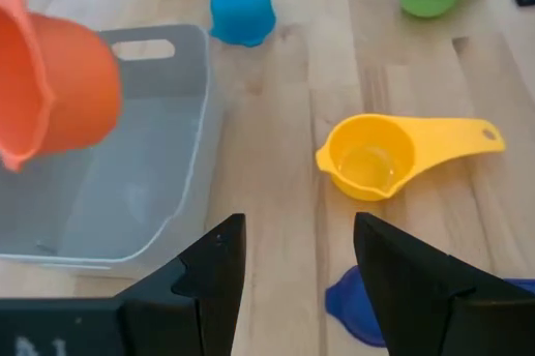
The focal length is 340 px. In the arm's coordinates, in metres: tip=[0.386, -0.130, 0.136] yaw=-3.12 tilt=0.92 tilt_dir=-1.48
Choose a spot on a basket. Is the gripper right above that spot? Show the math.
Basket: pixel (130, 200)
Where the gripper would land: (303, 310)
Offset right in the picture ≈ -0.142 m
Offset up in the picture ≈ 0.091 m
Picture right, in the arm's axes = (cos(yaw), sin(yaw)) = (cos(-3.12), sin(-3.12)) = (-1.000, -0.022)
Picture up, in the arm's axes = (-sin(yaw), cos(yaw)) = (0.022, -1.000)
Move = offset right × picture right + offset up × picture up = -0.142 × (-1.000, -0.022) + 0.091 × (0.022, -1.000) = (0.144, -0.088) m
Target = tip + move = (0.386, -0.130) + (0.144, -0.088) = (0.530, -0.218) m
Length of the move = √(0.144² + (-0.088)²) = 0.169 m
Lined up (within 0.02 m)? 0.169 ≥ 0.02, so no
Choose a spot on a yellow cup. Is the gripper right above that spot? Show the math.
Yellow cup: pixel (377, 160)
Where the gripper would land: (303, 310)
Offset right in the picture ≈ 0.064 m
Offset up in the picture ≈ 0.108 m
Picture right, in the arm's axes = (cos(yaw), sin(yaw)) = (cos(-3.12), sin(-3.12)) = (-1.000, -0.022)
Picture up, in the arm's axes = (-sin(yaw), cos(yaw)) = (0.022, -1.000)
Move = offset right × picture right + offset up × picture up = 0.064 × (-1.000, -0.022) + 0.108 × (0.022, -1.000) = (-0.062, -0.109) m
Target = tip + move = (0.386, -0.130) + (-0.062, -0.109) = (0.324, -0.239) m
Length of the move = √((-0.062)² + (-0.109)²) = 0.125 m
Lined up (within 0.02 m)? 0.125 ≥ 0.02, so no
